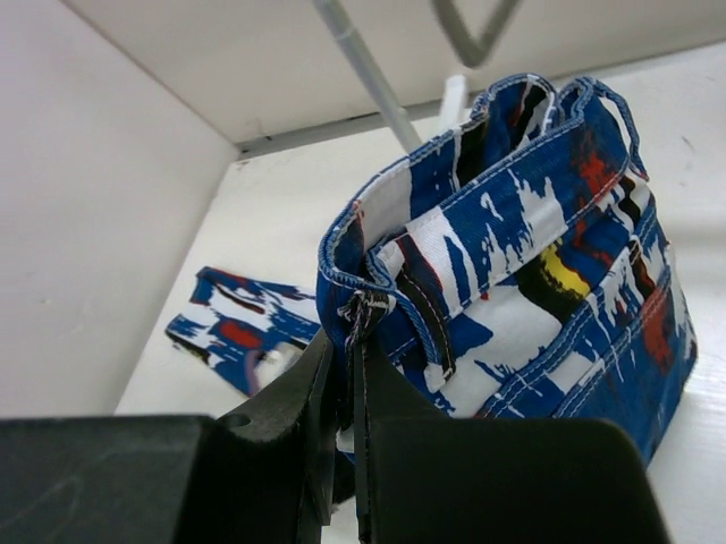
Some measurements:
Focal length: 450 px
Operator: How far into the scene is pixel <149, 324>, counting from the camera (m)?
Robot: 0.868 meters
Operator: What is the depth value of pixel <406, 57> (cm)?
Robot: 67.1 centimeters
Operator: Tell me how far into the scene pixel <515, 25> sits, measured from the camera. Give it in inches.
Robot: 22.7 inches
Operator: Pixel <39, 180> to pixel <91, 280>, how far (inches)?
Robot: 7.1 inches
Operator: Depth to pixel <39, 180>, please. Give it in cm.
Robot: 70.6 centimeters
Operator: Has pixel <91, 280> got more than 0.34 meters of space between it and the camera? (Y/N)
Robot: Y
